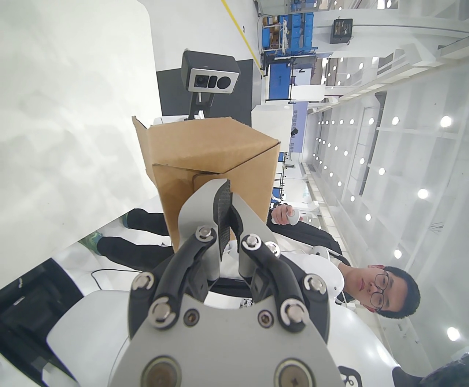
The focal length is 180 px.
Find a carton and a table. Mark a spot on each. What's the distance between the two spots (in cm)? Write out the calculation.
Carton: pixel (208, 154), depth ≈ 12.0 cm
Table: pixel (55, 110), depth ≈ 32.4 cm
Offset in the image plane ≈ 36.4 cm
Depth offset = 32.4 − 12.0 = 20.4 cm
Straight-line distance = √(offset in the image plane² + depth offset²) = √(36.4² + 20.4²) = 41.7 cm
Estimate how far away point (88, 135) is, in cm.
39.4
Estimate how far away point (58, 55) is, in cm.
31.0
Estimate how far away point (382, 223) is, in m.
4.606
